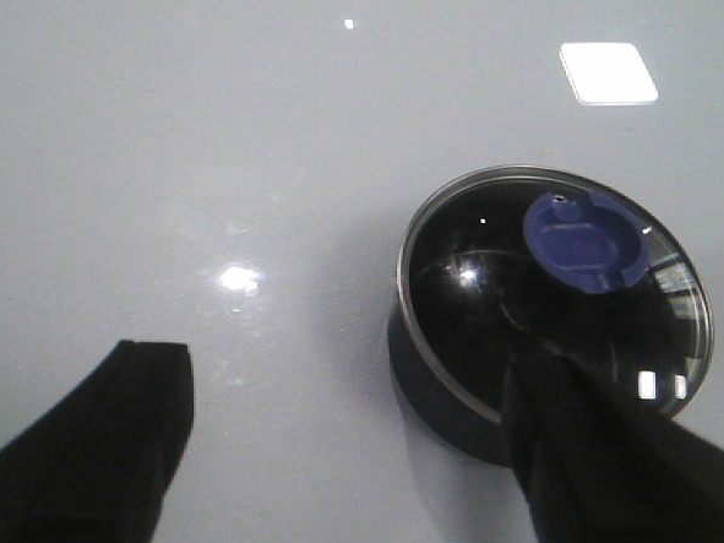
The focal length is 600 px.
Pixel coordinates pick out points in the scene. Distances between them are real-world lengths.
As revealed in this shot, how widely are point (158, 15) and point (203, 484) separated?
16.67 inches

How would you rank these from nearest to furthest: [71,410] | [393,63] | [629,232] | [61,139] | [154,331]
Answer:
1. [71,410]
2. [629,232]
3. [154,331]
4. [61,139]
5. [393,63]

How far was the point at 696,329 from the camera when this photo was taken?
0.329 meters

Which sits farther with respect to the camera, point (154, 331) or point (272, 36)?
point (272, 36)

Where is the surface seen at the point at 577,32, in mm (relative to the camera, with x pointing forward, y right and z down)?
(590, 212, -235)

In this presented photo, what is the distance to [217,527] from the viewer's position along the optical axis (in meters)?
0.342

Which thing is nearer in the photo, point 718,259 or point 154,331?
point 154,331

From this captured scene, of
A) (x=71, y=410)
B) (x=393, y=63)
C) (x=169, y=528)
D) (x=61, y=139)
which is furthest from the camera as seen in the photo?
(x=393, y=63)

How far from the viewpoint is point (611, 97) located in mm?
545

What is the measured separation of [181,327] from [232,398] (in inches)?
2.38

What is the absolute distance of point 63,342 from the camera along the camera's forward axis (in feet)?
1.266

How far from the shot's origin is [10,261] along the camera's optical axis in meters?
0.410

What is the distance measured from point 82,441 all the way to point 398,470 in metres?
0.303

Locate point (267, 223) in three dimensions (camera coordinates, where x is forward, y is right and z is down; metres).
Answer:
(0.445, -0.070, -0.036)

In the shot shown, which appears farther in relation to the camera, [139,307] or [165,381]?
[139,307]

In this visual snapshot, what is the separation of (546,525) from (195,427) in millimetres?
307

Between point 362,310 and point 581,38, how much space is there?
372 millimetres

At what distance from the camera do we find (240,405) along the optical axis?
1.233ft

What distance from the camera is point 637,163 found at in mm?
506

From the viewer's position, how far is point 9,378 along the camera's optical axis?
372 mm

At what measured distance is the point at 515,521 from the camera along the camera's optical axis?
1.166ft

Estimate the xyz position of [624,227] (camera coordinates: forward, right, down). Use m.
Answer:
(0.301, 0.130, -0.022)

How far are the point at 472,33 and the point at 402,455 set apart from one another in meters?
0.406
